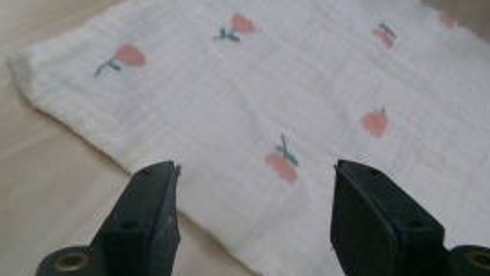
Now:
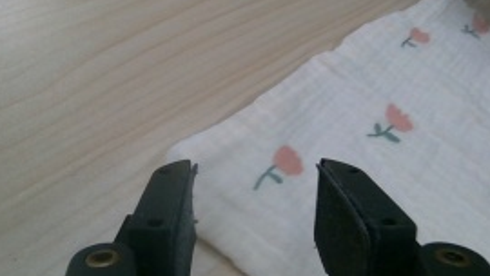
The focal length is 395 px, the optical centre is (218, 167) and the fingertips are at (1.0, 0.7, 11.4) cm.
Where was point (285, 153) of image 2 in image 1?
[127, 49]
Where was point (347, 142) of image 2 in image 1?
[191, 43]
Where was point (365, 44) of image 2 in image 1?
out of view
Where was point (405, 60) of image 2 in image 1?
out of view
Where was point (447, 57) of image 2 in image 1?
out of view
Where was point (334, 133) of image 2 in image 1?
[181, 37]
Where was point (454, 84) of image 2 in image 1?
out of view
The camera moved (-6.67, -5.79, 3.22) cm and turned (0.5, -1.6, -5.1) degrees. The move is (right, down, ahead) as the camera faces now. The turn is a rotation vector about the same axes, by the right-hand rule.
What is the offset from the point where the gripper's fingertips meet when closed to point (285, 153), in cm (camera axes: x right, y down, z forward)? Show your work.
Same point in image 1: (127, 49)
Lens distortion: small
With the camera's turn undone = (127, 49) rotated by (-0.5, 1.6, 5.1) degrees = (149, 46)
Shift in x = 149 - 285 = -136 px
Pixels from centre = 149 - 218 = -69 px
Depth = (focal length × move right - pixels from centre × move ahead) / shift = (395 × (-6.67) - (-69) × 3.22) / (-136) = (-2634.65 - (-222.18)) / (-136) = -2412.47 / (-136) = 17.7 cm
Right of the camera = (x - centre x) × depth / focal length = (285 - 218) × 17.7 / 395 = 3.0 cm
Down from the camera = (y - centre y) × depth / focal length = (153 - 167) × 17.7 / 395 = -0.6 cm
From the fingertips = (right, down, depth) - fingertips = (3.0, -0.6, 17.7) - (1.0, 0.7, 11.4) = (2.0, -1.3, 6.3) cm
Between the fingers? no
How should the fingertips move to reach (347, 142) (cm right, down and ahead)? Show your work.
Same point in image 1: (191, 43)
Lens distortion: small
With the camera's turn undone = (191, 43) rotated by (-0.5, 1.6, 5.1) degrees = (213, 45)
Shift in x = 213 - 347 = -134 px
Pixels from centre = 213 - 218 = -5 px
Depth = (focal length × move right - pixels from centre × move ahead) / shift = (395 × (-6.67) - (-5) × 3.22) / (-134) = (-2634.65 - (-16.1)) / (-134) = -2618.55 / (-134) = 19.5 cm
Right of the camera = (x - centre x) × depth / focal length = (347 - 218) × 19.5 / 395 = 6.4 cm
Down from the camera = (y - centre y) × depth / focal length = (142 - 167) × 19.5 / 395 = -1.2 cm
From the fingertips = (right, down, depth) - fingertips = (6.4, -1.2, 19.5) - (1.0, 0.7, 11.4) = (5.4, -1.9, 8.1) cm
Between the fingers? no
